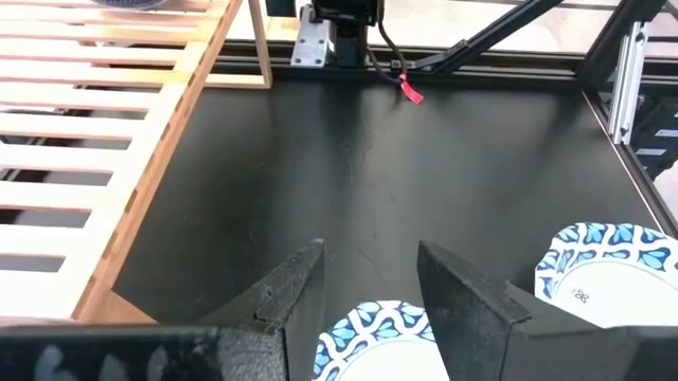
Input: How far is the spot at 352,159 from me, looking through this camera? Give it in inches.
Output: 16.7 in
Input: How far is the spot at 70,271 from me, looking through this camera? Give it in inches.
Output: 6.2 in
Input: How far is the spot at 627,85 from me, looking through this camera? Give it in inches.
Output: 17.6 in
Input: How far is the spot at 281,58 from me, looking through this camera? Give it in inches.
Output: 20.5 in
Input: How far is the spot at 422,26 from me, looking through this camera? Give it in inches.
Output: 23.2 in
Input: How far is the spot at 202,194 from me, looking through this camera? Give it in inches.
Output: 15.3 in
